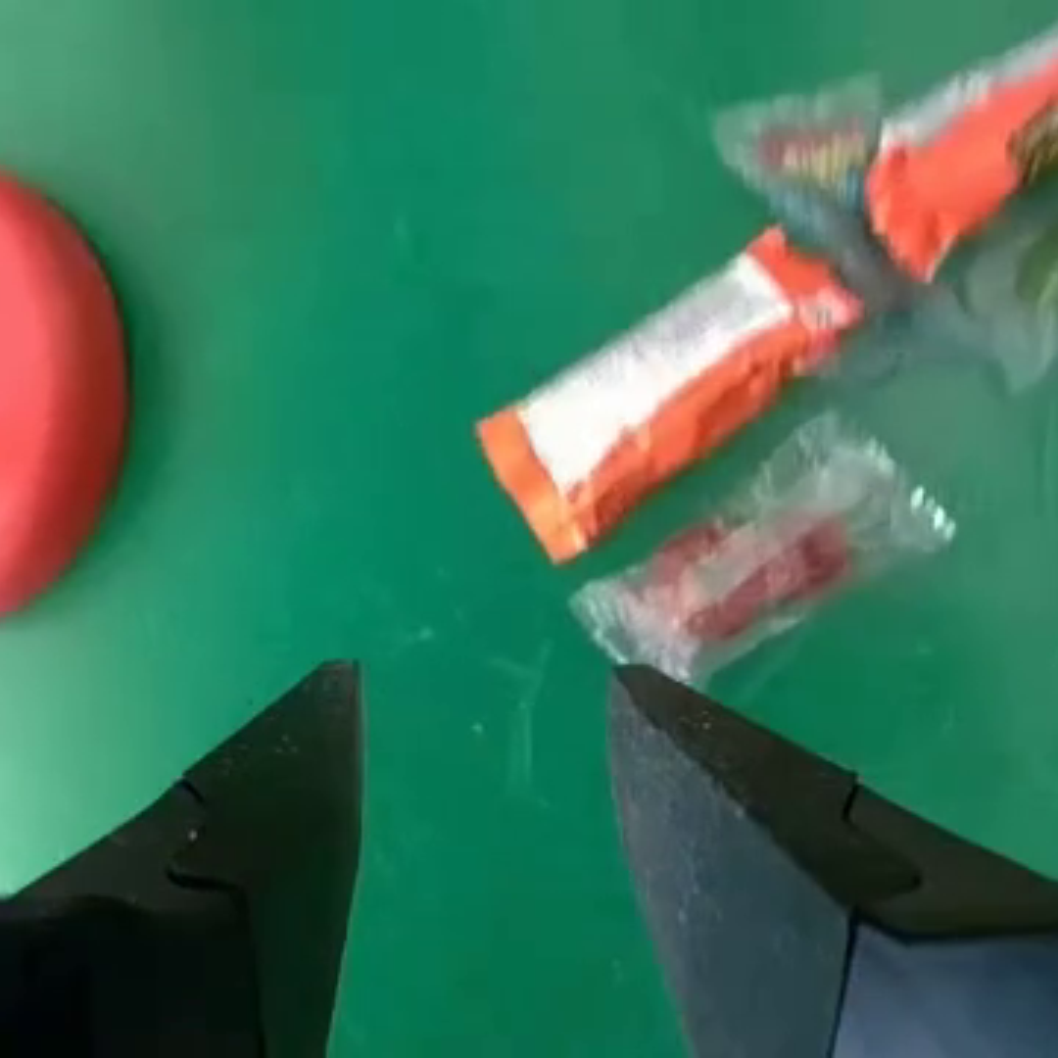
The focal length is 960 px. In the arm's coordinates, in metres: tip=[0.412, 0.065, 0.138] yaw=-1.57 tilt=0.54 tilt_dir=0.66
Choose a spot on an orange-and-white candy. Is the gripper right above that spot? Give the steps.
Orange-and-white candy: pixel (674, 389)
Where the gripper would land: (633, 652)
Gap right in the picture ~ 0.013 m
Gap up in the picture ~ 0.060 m
Picture right, in the arm's axes = (cos(yaw), sin(yaw)) = (cos(-1.57), sin(-1.57)) = (0.001, -1.000)
Picture up, in the arm's axes = (-sin(yaw), cos(yaw)) = (1.000, 0.001)
Move = gap right * picture right + gap up * picture up = 0.013 * (0.001, -1.000) + 0.060 * (1.000, 0.001) = (0.060, -0.013) m
New position = tip + move = (0.412, 0.065) + (0.060, -0.013) = (0.472, 0.052) m
Length of the move = sqrt(0.060**2 + (-0.013)**2) = 0.061 m
Lined up (within 0.02 m)? 0.061 >= 0.02, so no
